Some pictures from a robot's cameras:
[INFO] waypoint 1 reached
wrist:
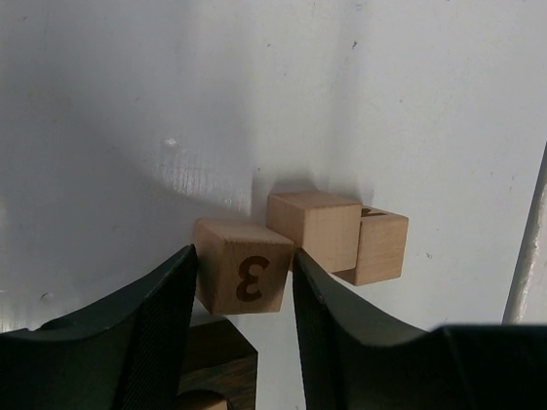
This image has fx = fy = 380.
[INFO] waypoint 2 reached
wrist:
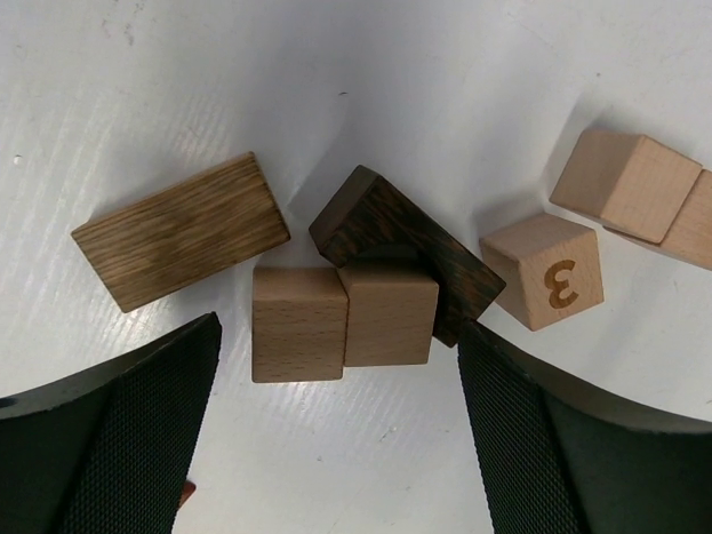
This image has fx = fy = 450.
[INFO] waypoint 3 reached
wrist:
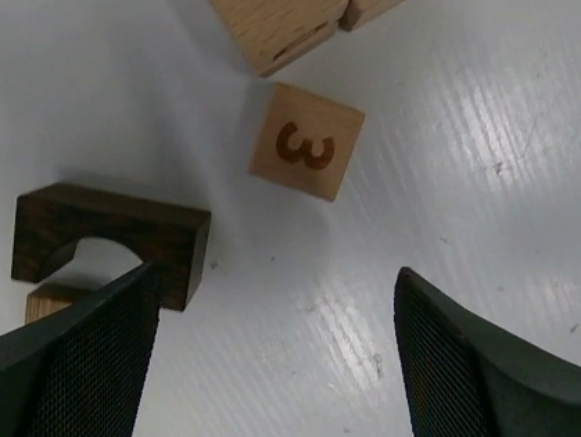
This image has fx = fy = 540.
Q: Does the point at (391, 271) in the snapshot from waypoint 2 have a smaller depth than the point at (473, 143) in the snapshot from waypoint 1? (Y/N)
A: Y.
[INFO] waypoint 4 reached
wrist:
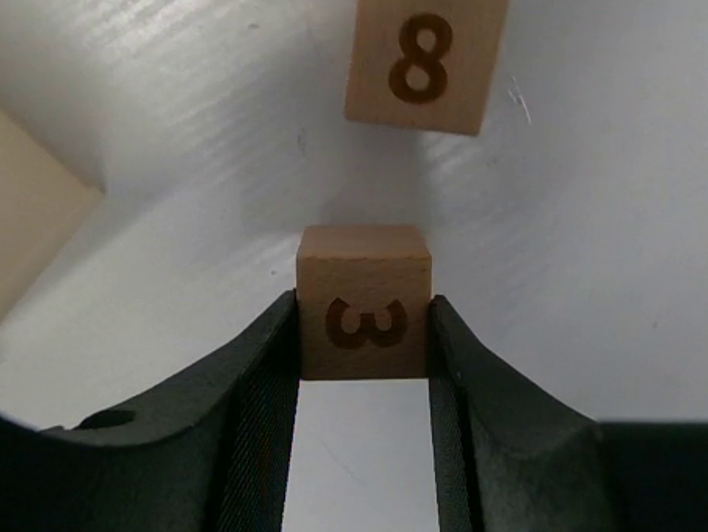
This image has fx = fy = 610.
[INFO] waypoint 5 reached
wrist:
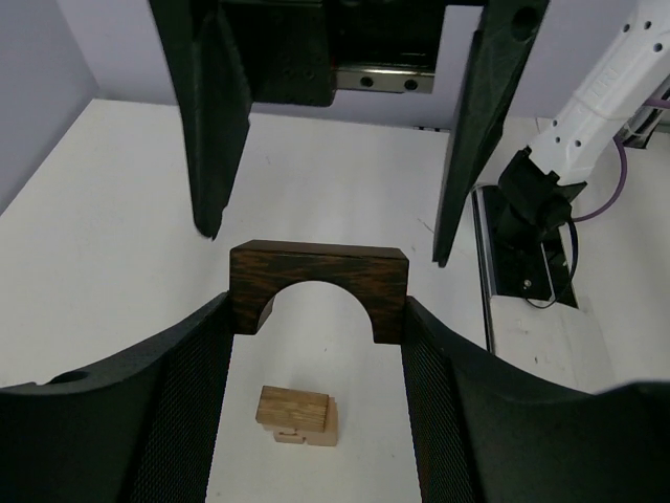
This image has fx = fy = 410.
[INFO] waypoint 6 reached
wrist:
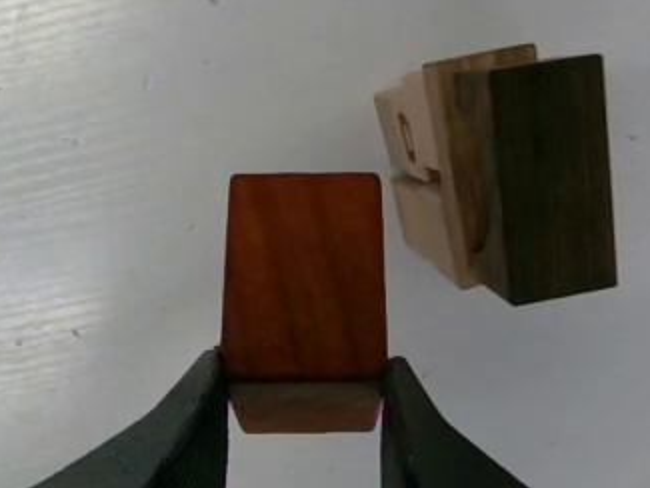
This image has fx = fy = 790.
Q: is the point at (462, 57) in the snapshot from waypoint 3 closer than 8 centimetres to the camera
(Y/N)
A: N.
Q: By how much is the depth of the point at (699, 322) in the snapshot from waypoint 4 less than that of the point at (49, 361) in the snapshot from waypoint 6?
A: 13.0 centimetres.
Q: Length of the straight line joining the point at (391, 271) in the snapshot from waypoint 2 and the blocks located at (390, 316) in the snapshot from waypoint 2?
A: 1.6 centimetres.
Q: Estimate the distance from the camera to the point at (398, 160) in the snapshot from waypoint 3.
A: 19.7 centimetres.
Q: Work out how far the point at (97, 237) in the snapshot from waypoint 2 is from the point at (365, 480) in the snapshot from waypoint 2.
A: 15.2 centimetres.
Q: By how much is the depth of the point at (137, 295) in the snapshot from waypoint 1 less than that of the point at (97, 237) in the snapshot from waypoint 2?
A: 4.0 centimetres.
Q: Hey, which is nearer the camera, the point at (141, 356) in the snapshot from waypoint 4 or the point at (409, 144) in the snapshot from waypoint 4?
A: The point at (409, 144) in the snapshot from waypoint 4.
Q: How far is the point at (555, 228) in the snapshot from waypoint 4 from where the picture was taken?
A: 17.2 centimetres.
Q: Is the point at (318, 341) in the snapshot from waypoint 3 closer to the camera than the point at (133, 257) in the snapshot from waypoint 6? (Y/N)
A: Y.
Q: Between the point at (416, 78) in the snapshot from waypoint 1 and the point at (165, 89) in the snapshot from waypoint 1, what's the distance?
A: 13.4 centimetres.
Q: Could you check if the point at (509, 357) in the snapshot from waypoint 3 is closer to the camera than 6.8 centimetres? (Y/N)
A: N.
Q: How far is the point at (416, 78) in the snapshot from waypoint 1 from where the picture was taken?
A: 20.3 centimetres.
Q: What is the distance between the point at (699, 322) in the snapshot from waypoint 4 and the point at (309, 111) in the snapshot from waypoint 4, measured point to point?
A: 13.9 centimetres.
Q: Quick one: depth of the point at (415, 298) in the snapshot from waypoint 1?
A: 24.3 centimetres.
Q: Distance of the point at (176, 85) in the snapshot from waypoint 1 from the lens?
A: 14.1 centimetres.
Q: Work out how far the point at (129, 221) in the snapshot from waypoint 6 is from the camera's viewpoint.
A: 31.3 centimetres.
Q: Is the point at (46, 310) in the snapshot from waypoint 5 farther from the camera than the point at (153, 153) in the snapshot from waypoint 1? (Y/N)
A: Y.
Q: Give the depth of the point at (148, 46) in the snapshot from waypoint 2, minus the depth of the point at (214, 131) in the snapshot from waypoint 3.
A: -6.5 centimetres.
